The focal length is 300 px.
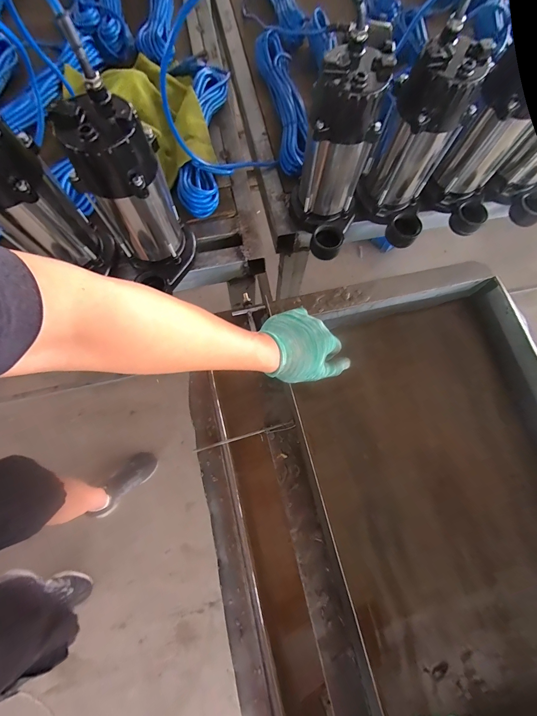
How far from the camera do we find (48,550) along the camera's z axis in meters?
1.059

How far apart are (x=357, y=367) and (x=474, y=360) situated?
0.211 m

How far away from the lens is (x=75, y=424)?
48.19 inches

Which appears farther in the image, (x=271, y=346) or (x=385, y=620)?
(x=385, y=620)

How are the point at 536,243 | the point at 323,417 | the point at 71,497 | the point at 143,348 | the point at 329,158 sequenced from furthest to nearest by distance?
the point at 536,243
the point at 71,497
the point at 323,417
the point at 329,158
the point at 143,348

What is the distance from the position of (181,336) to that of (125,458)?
1120mm

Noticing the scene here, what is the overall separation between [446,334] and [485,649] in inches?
20.26

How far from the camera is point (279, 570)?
1.648 feet

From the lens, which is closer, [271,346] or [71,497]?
[271,346]

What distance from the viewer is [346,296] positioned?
52.4 cm

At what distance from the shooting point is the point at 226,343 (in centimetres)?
31.0

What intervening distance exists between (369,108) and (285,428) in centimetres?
43.4

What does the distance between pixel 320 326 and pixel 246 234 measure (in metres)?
0.257

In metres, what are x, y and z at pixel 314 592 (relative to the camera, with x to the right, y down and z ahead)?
(0.061, 0.309, 0.390)

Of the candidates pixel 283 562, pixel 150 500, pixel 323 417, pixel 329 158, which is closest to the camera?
pixel 329 158

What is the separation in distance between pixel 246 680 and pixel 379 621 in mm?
224

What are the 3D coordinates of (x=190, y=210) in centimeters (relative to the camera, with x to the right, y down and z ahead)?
(-14.3, -27.0, 53.9)

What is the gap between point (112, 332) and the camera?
0.743ft

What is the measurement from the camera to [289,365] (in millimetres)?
399

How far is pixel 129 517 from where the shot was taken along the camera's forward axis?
45.01 inches

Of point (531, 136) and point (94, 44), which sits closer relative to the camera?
point (531, 136)

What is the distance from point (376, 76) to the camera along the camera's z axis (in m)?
0.368

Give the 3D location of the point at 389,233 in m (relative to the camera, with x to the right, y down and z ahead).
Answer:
(0.228, -0.234, 0.556)
